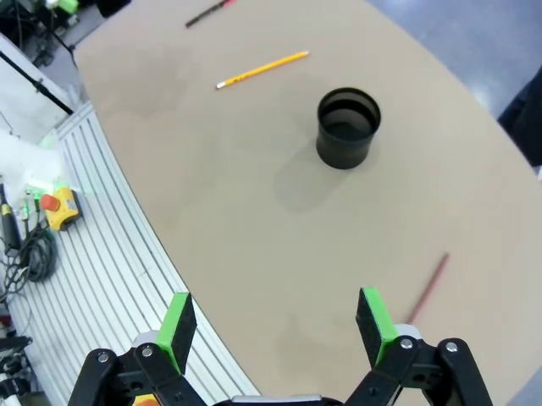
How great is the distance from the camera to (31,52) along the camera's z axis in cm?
197.5

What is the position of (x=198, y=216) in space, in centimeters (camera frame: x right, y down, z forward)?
(-11.4, 0.9, 47.2)

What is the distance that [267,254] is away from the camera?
0.447 metres

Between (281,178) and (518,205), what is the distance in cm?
41.5

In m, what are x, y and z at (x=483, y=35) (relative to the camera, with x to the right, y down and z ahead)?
(1.500, -1.238, 1.543)

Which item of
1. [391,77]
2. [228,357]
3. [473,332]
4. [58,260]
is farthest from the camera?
[58,260]

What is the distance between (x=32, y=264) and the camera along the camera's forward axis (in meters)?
0.635

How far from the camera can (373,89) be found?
48.1 cm

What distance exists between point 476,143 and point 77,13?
10.223 ft

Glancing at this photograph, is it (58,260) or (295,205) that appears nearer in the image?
(295,205)

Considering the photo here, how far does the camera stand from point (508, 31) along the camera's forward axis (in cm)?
153.4

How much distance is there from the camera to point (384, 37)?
503mm

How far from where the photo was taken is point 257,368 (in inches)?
16.22

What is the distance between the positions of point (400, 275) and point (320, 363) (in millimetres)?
173

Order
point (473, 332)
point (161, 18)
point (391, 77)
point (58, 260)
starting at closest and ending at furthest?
point (473, 332)
point (391, 77)
point (161, 18)
point (58, 260)

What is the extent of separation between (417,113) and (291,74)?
23.0 centimetres

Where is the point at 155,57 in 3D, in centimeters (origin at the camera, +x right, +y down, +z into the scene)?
(-24.4, -32.3, 55.9)

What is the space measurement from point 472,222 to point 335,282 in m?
0.240

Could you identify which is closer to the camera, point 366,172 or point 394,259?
point 394,259

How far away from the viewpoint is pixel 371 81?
0.485 m

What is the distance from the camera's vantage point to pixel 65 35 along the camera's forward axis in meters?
1.914

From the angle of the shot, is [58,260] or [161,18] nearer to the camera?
[161,18]

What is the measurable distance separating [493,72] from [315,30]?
5.692 ft
